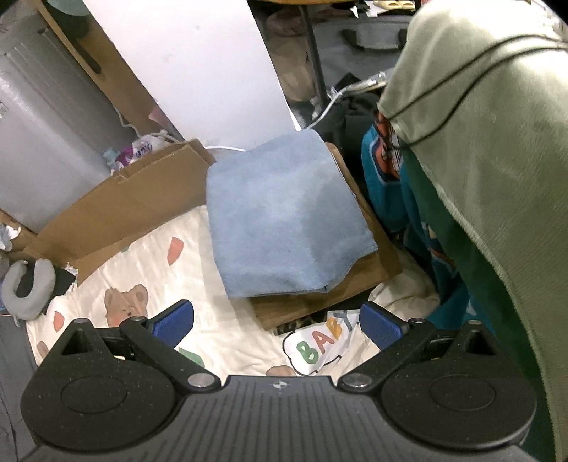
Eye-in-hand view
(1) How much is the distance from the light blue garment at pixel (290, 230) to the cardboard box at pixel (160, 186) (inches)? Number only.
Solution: 14.5
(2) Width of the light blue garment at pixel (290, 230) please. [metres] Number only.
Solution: 0.254
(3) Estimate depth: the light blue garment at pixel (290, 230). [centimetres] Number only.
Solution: 43.6
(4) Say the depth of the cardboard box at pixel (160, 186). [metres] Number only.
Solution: 0.594
